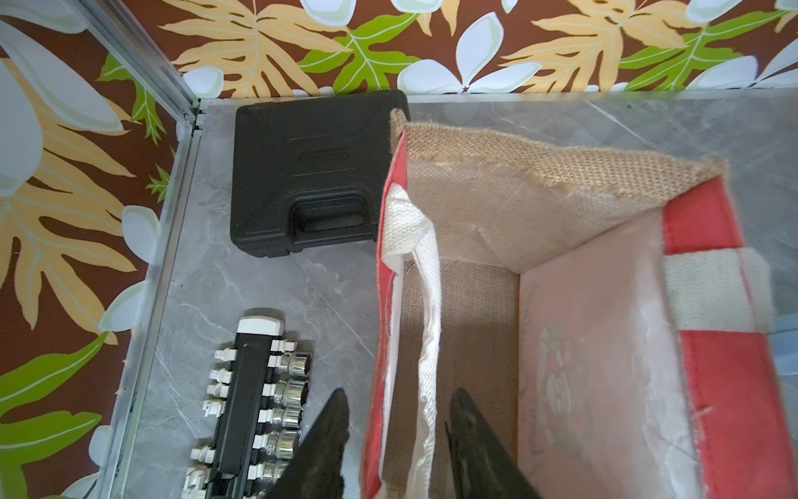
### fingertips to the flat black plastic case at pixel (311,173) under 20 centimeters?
no

